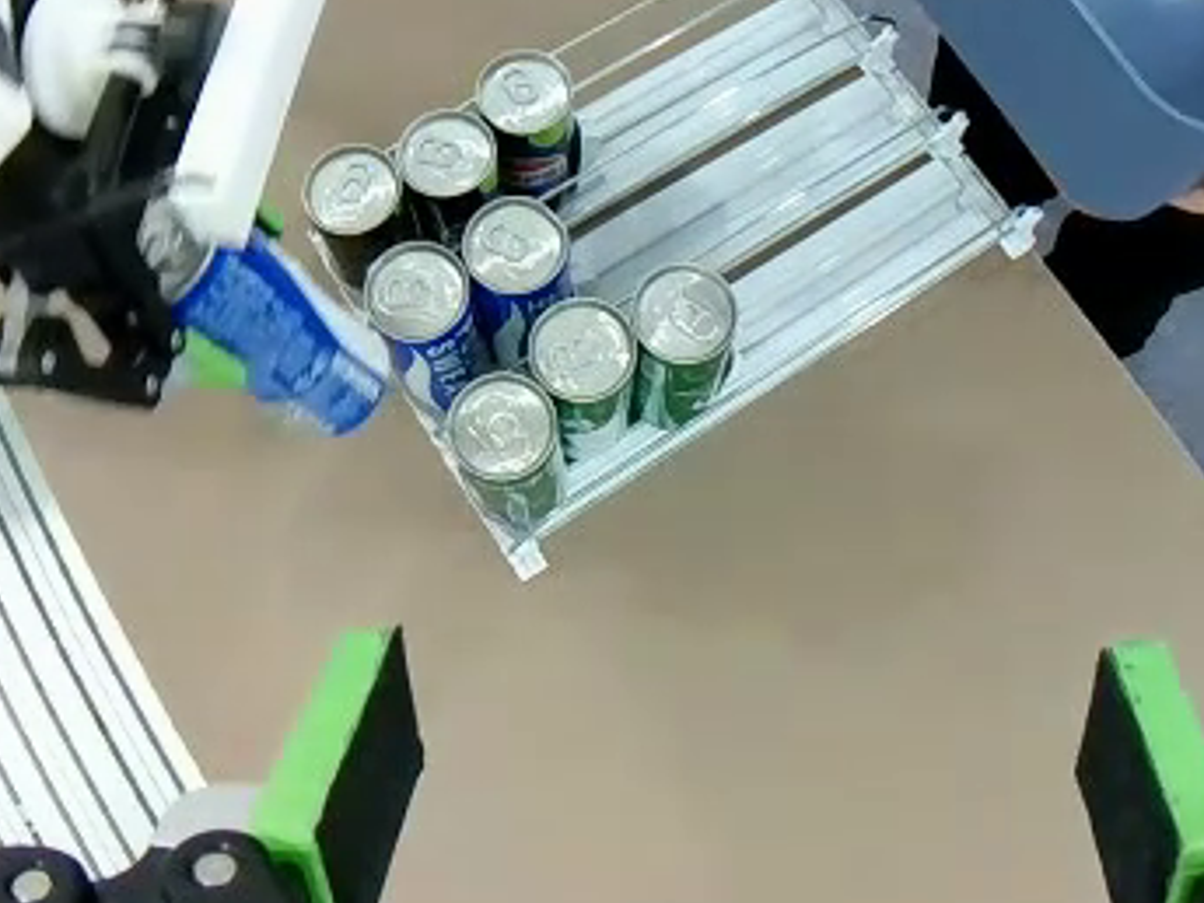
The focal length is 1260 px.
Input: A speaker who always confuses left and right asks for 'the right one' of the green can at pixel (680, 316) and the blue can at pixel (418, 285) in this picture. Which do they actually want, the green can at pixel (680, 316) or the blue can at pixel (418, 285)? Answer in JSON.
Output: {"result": "the blue can"}
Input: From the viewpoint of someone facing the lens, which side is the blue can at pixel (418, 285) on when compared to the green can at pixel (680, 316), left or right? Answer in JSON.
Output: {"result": "right"}
